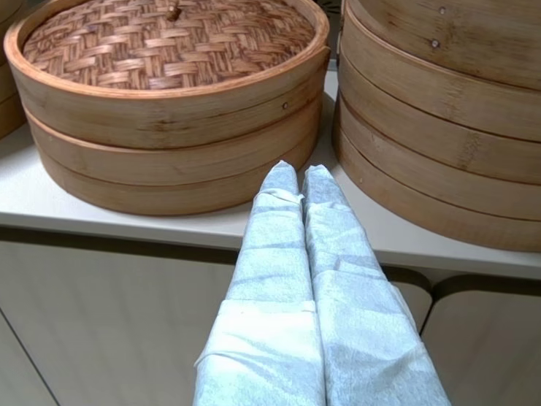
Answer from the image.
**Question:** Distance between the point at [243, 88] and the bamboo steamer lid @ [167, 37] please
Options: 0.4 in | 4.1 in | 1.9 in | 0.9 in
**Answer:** 4.1 in

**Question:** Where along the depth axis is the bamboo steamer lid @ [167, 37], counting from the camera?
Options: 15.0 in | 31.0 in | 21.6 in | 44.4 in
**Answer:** 15.0 in

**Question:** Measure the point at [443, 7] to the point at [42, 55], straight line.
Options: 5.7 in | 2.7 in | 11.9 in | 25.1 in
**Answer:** 11.9 in

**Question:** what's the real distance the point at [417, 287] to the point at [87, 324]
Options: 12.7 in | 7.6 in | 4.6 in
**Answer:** 12.7 in

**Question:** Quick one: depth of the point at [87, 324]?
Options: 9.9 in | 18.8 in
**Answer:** 18.8 in

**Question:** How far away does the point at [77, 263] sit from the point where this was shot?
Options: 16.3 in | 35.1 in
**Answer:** 16.3 in

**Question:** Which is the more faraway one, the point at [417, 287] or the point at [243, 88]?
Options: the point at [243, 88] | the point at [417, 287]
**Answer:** the point at [417, 287]

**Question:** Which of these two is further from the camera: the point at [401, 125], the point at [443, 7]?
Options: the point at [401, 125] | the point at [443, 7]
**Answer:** the point at [401, 125]

